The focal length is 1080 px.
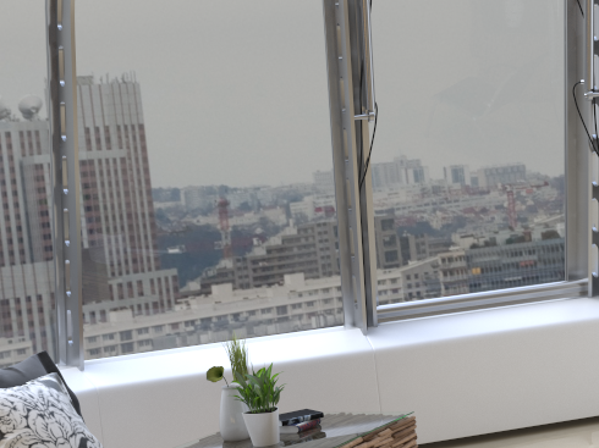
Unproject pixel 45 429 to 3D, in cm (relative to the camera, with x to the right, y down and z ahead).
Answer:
(-93, 76, 408)

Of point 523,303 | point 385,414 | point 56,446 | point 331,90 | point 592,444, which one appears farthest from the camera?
point 523,303

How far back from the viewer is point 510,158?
6561 mm

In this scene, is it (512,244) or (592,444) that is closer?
(592,444)

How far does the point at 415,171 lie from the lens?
21.3 feet

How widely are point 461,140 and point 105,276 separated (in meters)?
2.24

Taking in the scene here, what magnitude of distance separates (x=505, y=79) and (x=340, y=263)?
4.86 feet

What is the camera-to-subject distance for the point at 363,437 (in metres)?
4.81

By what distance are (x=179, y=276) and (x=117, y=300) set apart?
38 centimetres

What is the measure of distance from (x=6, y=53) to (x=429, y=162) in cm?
247

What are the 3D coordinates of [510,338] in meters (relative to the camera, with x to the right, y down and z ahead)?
(1.23, 0.67, 6.27)

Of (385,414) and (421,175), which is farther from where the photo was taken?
(421,175)

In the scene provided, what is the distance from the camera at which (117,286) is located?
638 cm

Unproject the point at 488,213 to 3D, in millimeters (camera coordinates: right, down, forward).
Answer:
(1167, -68, 6636)

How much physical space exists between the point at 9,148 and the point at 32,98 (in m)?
0.30

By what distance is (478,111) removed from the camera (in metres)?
6.45

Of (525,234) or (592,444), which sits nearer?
(592,444)

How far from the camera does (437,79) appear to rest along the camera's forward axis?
6.36m

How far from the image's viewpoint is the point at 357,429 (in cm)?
495

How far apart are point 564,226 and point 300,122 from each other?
182 cm

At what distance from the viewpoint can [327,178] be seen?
6.41 m

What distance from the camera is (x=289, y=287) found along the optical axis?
6.55 meters

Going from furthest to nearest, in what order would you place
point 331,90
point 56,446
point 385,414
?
1. point 331,90
2. point 385,414
3. point 56,446
